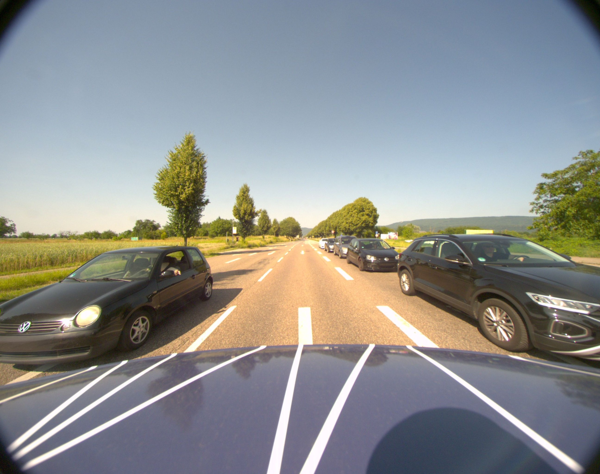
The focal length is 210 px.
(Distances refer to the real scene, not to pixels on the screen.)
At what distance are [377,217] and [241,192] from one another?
56710mm

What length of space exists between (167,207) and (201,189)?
3240mm

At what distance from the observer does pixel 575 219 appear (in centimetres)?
2102

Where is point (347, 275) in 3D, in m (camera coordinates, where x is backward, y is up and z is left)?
(-8.93, -1.53, -1.97)

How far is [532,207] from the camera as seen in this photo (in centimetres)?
2514

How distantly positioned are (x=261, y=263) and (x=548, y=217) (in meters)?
31.3

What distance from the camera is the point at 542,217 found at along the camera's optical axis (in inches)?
928

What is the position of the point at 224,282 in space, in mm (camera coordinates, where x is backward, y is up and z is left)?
(-8261, -1666, 3003)

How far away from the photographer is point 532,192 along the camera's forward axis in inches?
1002

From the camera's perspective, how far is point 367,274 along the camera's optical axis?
9076 mm

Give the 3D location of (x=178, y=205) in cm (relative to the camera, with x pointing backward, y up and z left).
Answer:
(-1769, 281, 1034)

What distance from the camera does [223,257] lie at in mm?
18837

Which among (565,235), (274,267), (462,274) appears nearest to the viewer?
(462,274)

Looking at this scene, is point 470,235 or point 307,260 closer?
point 307,260

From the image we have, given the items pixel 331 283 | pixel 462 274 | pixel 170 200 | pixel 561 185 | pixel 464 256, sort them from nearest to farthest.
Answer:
1. pixel 462 274
2. pixel 464 256
3. pixel 331 283
4. pixel 170 200
5. pixel 561 185

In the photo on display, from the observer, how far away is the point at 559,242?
825 inches

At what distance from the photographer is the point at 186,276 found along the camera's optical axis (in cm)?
517

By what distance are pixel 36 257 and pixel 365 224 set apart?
77617mm

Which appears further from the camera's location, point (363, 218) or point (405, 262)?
point (363, 218)

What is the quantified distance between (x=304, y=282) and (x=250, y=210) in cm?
3111

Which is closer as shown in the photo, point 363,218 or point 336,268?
point 336,268

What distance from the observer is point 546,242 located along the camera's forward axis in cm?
2156

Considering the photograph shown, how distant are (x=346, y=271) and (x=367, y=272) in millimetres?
1298
